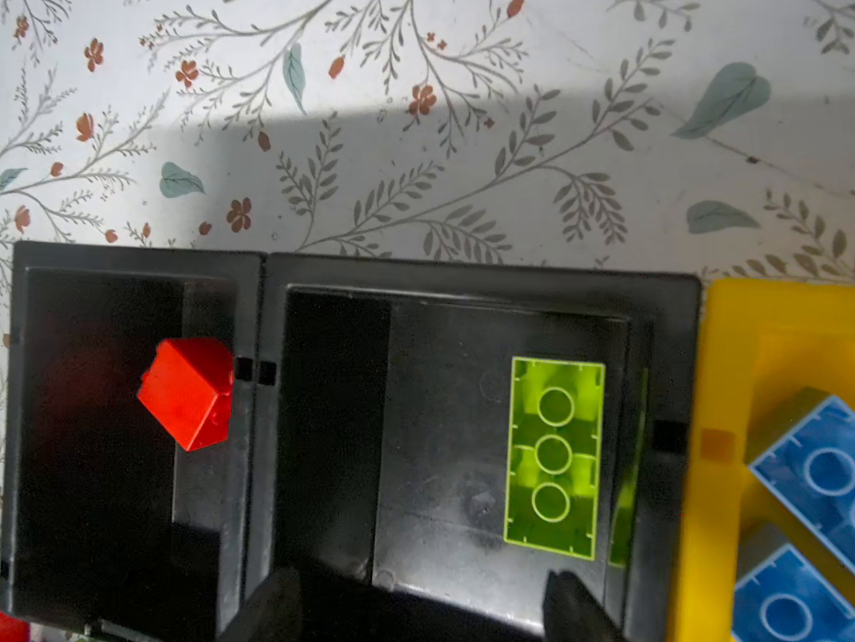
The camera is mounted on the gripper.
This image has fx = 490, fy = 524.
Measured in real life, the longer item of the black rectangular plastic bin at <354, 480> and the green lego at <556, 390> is the black rectangular plastic bin.
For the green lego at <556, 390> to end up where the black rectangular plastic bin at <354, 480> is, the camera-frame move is 7.6 cm to the left, 3.7 cm down and 2.4 cm forward.
